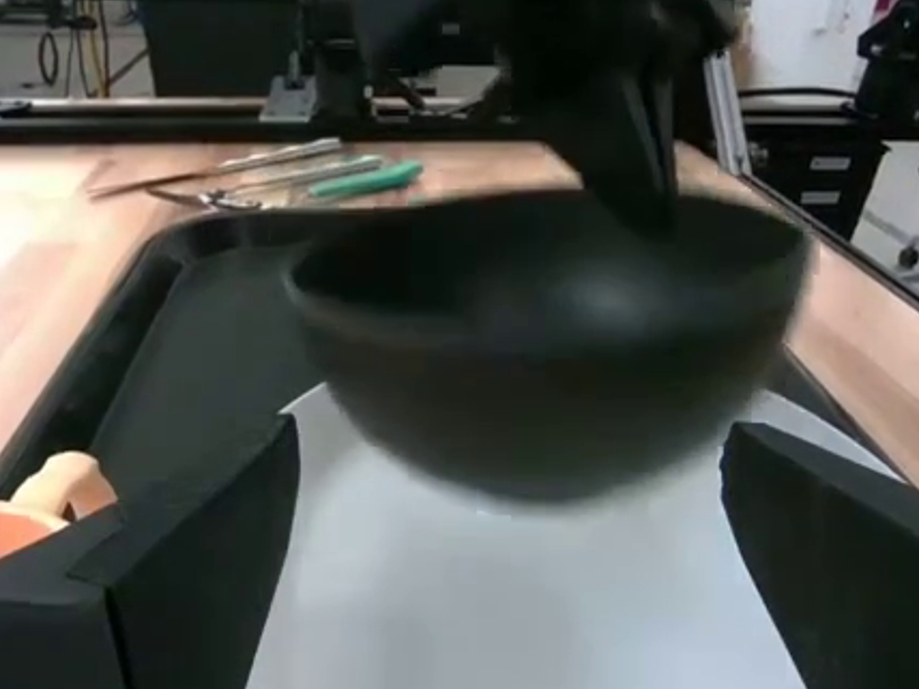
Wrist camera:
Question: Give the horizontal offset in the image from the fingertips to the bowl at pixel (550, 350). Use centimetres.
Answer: Right 1.0 cm.

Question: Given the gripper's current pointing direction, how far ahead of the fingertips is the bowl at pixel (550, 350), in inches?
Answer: Approximately 1.4 in.

